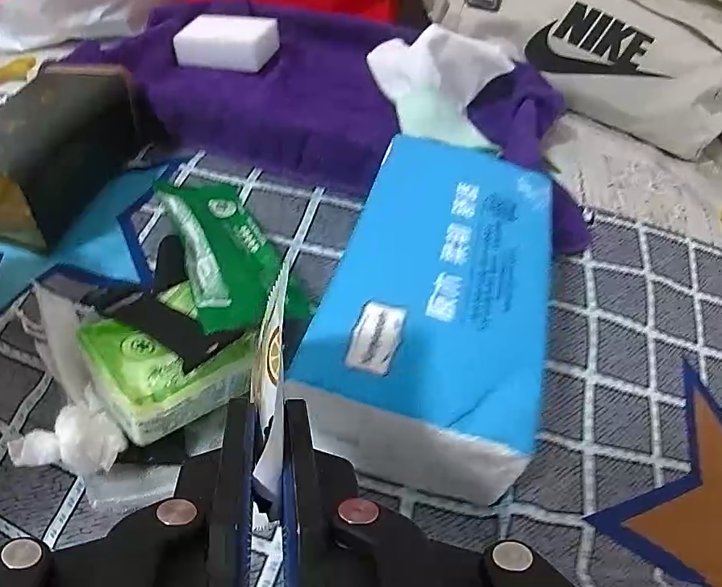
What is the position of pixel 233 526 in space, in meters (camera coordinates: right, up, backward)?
(-0.020, -0.039, -0.074)

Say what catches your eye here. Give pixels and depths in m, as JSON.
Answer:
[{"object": "white sponge block", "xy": [227, 41], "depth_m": 0.365}, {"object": "purple towel", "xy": [295, 101], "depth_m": 0.356}, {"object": "dark green box", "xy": [55, 142], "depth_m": 0.226}, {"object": "blue tissue pack", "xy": [426, 303], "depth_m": 0.177}, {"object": "beige Nike bag", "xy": [595, 27], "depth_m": 0.357}, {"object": "black clip", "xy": [174, 314], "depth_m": 0.195}]

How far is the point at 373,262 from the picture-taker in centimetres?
19.0

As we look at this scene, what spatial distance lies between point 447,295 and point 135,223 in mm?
189

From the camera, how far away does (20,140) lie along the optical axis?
21.7 centimetres

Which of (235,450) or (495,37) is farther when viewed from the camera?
(495,37)

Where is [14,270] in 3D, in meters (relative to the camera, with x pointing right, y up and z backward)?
(-0.197, 0.013, -0.235)

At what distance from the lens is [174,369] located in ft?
0.576

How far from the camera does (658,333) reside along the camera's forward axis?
10.03 inches

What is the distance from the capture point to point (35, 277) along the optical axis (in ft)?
0.766

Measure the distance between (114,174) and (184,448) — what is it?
202 mm

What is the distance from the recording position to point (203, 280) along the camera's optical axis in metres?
0.210

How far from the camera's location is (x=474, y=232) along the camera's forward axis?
203 millimetres

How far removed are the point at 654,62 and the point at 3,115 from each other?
0.514 metres

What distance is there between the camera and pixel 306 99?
35.9cm

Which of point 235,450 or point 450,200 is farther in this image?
point 450,200

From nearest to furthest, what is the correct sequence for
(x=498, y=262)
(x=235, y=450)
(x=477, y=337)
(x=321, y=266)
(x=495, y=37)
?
(x=235, y=450)
(x=477, y=337)
(x=498, y=262)
(x=321, y=266)
(x=495, y=37)

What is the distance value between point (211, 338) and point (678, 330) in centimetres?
26.3
